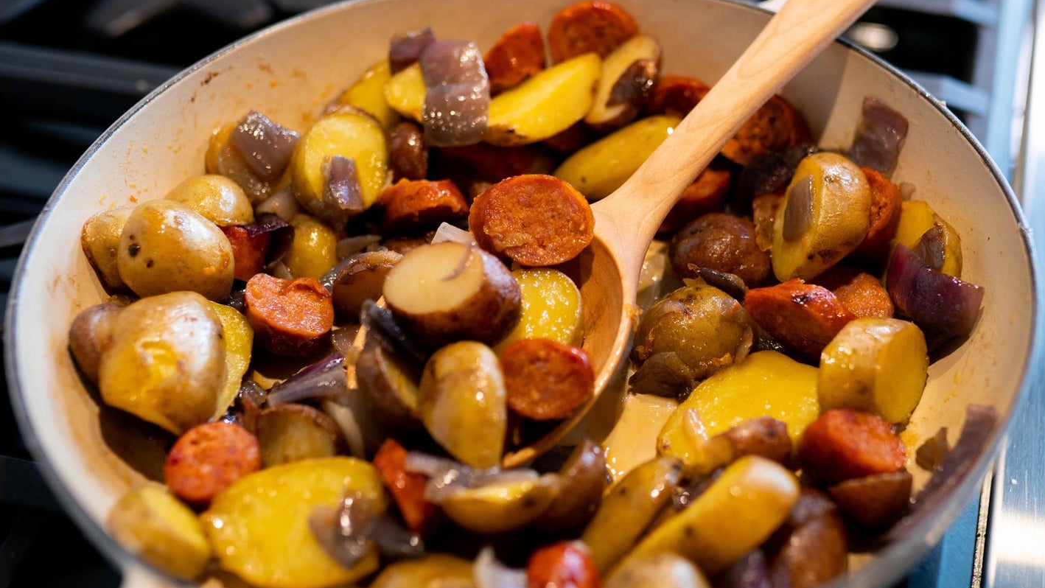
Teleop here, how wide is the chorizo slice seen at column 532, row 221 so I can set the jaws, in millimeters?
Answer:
28 millimeters
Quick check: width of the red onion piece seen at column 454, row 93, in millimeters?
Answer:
21 millimeters
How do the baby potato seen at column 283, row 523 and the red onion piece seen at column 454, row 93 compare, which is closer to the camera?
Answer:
The baby potato
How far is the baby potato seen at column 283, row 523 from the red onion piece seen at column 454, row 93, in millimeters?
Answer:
161 millimeters
